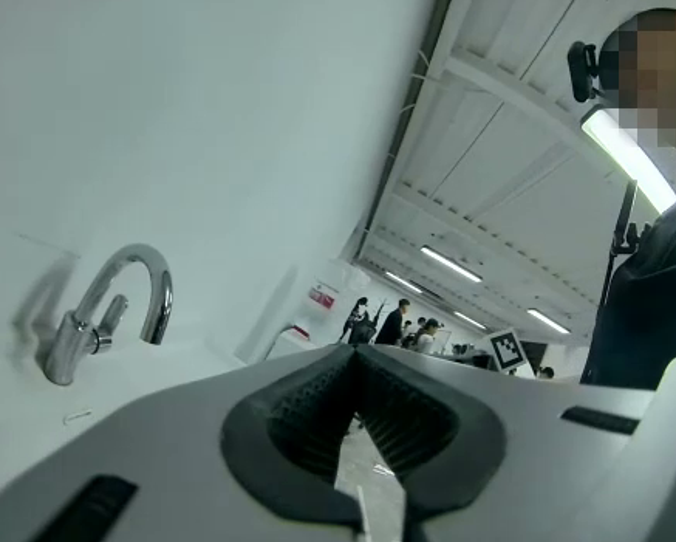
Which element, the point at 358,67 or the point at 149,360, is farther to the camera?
the point at 358,67

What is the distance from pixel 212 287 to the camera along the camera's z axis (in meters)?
0.678

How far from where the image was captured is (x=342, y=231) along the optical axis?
253.9 cm

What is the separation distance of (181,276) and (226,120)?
0.369 m

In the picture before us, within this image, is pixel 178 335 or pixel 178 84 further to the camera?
pixel 178 335

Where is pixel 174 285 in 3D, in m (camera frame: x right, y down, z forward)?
(-0.386, 0.044, 0.502)

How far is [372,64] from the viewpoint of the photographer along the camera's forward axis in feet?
2.403

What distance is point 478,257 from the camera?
3.759 meters

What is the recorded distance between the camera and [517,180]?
1.865 metres

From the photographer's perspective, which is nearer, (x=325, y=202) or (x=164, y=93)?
(x=164, y=93)

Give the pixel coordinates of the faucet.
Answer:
[62,350]

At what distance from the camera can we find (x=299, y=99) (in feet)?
1.710

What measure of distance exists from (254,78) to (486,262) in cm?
440.5

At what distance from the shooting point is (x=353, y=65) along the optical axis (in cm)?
62.7

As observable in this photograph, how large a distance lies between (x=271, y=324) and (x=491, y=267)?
12.821 ft

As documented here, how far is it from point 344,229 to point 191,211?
2155 millimetres

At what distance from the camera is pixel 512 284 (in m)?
3.915

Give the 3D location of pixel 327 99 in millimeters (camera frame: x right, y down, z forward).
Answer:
(-43, -553, 640)
